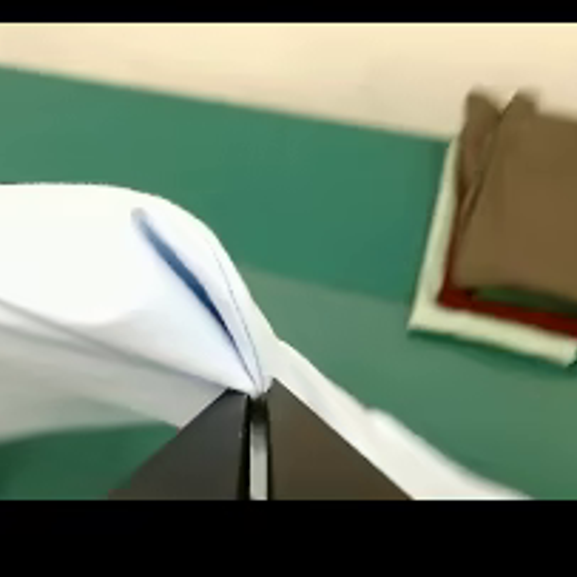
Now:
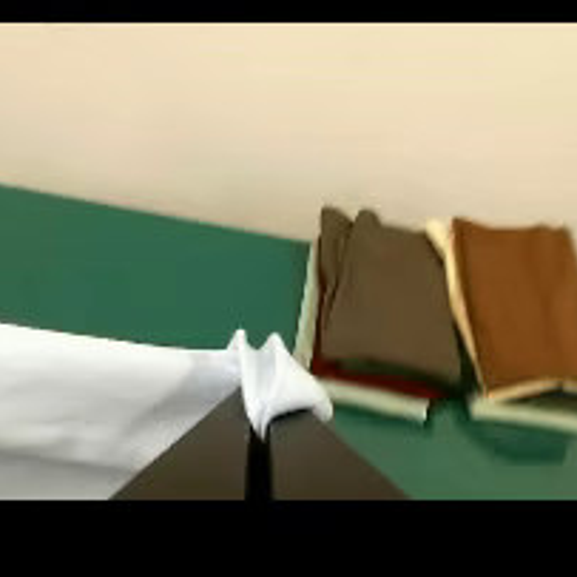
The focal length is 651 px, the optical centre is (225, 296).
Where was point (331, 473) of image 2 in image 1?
on the gripper
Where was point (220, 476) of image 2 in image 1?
on the gripper
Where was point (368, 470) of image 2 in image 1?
on the gripper
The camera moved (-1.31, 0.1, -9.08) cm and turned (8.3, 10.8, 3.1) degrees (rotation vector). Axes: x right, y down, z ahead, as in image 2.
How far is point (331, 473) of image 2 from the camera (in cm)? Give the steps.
Same point in image 1: it moves with the camera, so can't triangulate
Estimated depth ~ 11.2 cm
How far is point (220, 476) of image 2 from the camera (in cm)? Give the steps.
Same point in image 1: it moves with the camera, so can't triangulate
Estimated depth ~ 11.3 cm
